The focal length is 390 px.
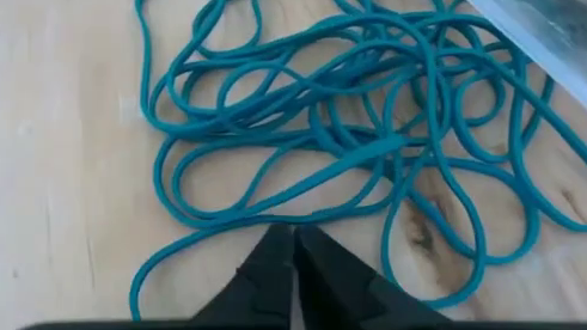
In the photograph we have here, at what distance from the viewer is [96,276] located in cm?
10.1

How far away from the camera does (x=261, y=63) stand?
0.130m

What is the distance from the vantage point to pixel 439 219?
111 millimetres

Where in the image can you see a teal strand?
(237, 220)

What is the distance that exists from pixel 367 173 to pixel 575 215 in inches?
2.33

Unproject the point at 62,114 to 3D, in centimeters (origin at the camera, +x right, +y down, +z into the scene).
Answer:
(-7.5, -1.7, 12.1)

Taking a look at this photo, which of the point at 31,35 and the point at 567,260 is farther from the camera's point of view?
the point at 31,35

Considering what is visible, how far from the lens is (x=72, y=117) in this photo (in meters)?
0.121

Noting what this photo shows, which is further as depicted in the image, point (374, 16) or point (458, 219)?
point (374, 16)

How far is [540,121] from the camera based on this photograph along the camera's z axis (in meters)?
0.127

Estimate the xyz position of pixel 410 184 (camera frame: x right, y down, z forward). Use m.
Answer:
(0.034, 0.006, 0.116)

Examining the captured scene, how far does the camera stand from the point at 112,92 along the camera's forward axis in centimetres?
12.5

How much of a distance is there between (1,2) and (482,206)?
0.590ft

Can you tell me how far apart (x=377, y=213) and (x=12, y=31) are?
0.141 metres

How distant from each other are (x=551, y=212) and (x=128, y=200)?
120 mm

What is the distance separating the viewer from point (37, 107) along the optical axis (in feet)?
0.399

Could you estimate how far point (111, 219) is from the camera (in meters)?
0.108

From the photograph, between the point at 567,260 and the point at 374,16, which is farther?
the point at 374,16
